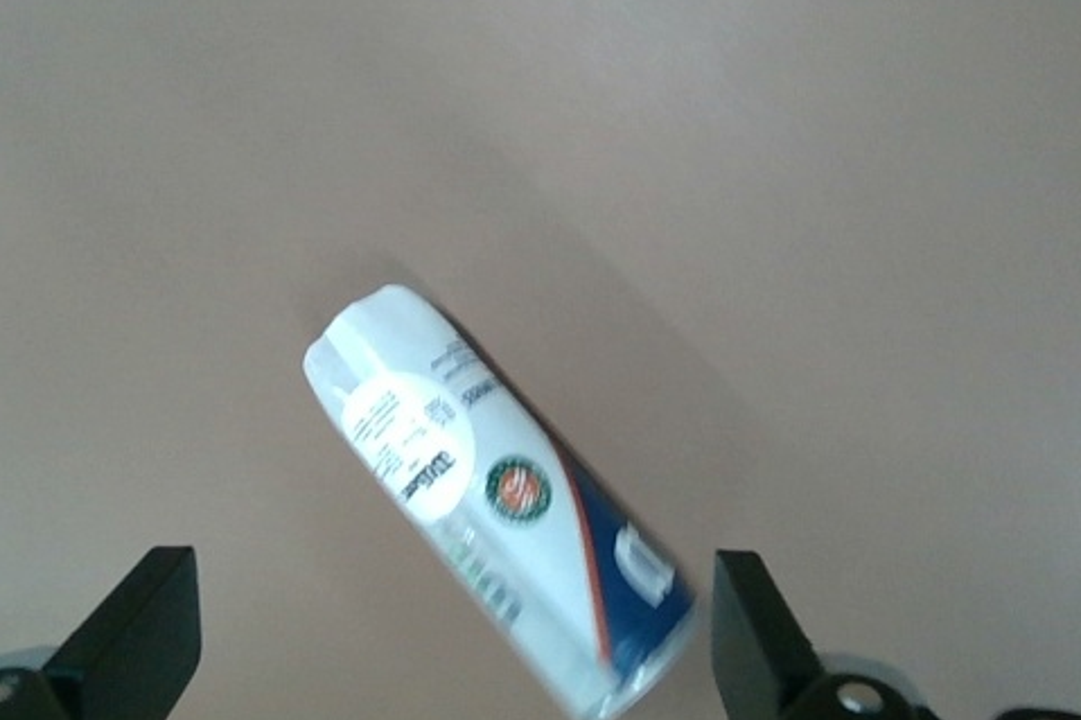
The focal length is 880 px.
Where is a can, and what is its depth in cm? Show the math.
Position in the image: (590, 603)
Edge pixels: (348, 309), (654, 680)
Span in the image = sqrt((654 - 348)^2 + (680 - 309)^2) = 481 px
True span: about 21.0 cm
Depth = focal length * true span / span in the image = 880 * 21.0 / 481 = 38.4 cm
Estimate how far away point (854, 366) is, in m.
0.389
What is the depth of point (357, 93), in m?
0.474
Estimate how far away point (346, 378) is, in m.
0.402
